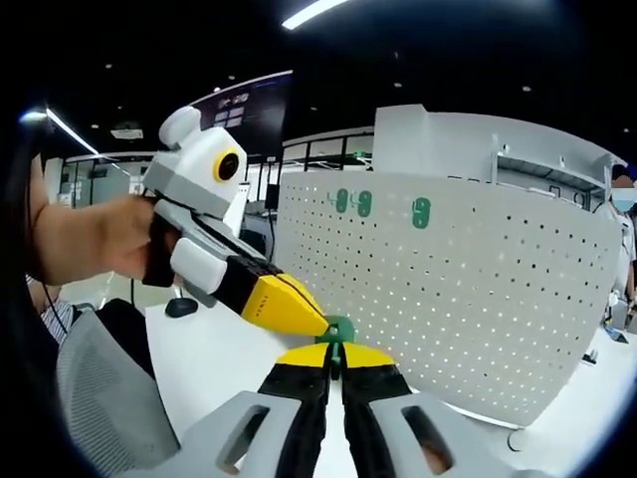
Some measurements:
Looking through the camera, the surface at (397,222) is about 315 millimetres away.
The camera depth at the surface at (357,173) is 356 millimetres.
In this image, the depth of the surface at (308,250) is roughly 464 millimetres.
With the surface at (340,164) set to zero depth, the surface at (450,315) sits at -3805 millimetres.
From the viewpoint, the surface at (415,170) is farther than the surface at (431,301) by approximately 2243 millimetres.
